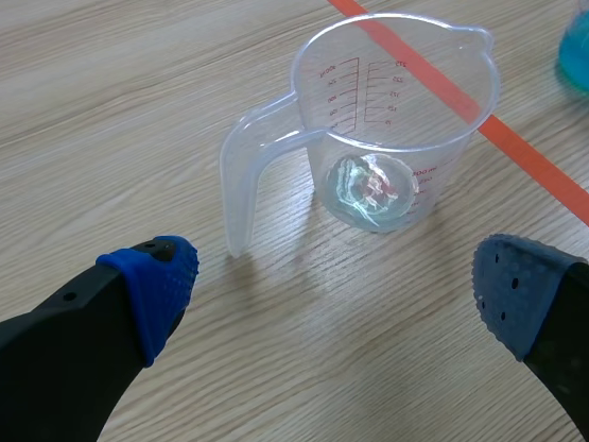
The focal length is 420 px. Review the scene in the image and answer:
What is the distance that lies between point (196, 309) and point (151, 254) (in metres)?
0.130

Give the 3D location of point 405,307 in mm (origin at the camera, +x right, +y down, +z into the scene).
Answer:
(59, 46, 217)

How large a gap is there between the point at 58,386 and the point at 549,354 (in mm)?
94

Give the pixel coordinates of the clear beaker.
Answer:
(384,112)

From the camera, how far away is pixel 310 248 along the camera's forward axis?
240 mm

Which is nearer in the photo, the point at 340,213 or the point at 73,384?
the point at 73,384

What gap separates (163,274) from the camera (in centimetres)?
10.2

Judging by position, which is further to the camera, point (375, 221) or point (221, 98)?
point (221, 98)

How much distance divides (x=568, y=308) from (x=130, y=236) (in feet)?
0.757

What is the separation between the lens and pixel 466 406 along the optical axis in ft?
0.619

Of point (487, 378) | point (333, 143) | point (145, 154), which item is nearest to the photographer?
point (333, 143)

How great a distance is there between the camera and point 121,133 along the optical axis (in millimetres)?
301

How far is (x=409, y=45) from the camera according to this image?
21.6cm

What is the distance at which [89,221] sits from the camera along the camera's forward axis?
25.9cm

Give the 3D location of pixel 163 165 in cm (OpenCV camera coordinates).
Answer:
(-8.7, -3.7, 28.3)

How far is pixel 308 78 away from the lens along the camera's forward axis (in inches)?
8.26

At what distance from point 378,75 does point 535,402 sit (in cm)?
18.3

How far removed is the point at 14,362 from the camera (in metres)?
0.063
